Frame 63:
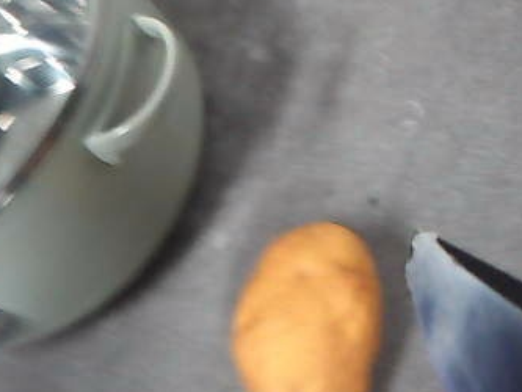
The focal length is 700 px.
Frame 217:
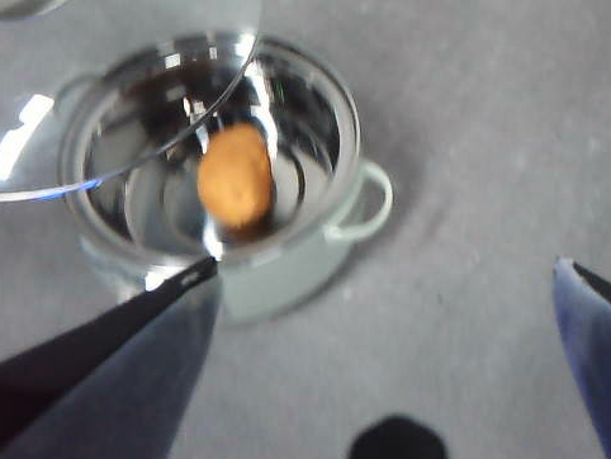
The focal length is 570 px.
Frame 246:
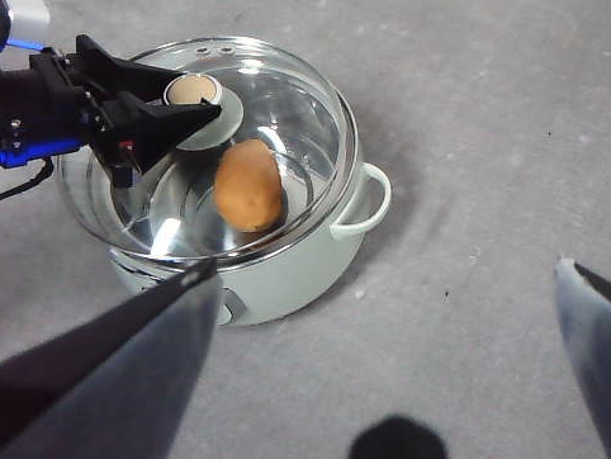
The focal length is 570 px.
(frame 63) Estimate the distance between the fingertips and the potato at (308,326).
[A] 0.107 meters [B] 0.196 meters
[B] 0.196 meters
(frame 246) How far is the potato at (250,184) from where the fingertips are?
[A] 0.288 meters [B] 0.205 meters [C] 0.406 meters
[C] 0.406 meters
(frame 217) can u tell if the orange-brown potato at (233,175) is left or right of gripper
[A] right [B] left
[B] left
